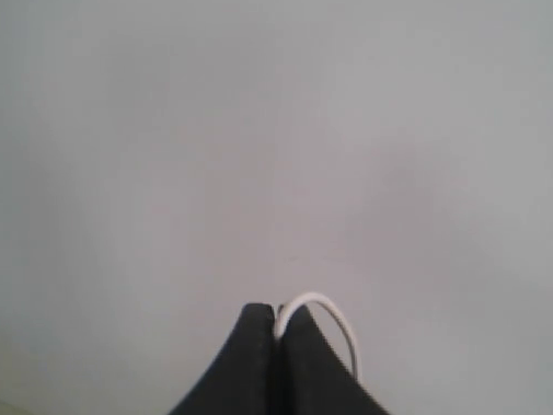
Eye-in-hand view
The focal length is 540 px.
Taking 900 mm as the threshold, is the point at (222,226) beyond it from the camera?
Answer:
no
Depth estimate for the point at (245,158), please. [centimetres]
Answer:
60.7 cm
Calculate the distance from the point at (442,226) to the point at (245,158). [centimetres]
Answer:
22.6 cm
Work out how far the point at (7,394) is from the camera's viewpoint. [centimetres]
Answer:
96.7 cm
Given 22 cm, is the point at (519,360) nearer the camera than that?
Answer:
no
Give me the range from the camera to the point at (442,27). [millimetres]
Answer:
474 mm
